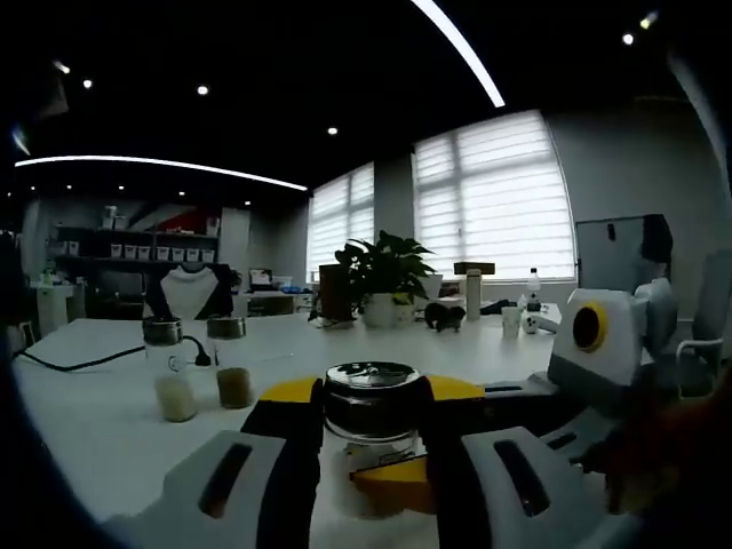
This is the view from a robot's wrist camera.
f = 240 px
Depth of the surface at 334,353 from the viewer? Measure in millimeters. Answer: approximately 543 mm
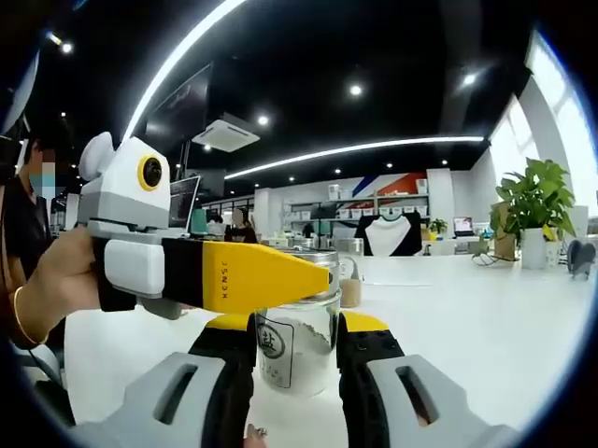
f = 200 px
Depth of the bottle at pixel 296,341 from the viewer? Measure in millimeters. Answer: approximately 78 mm
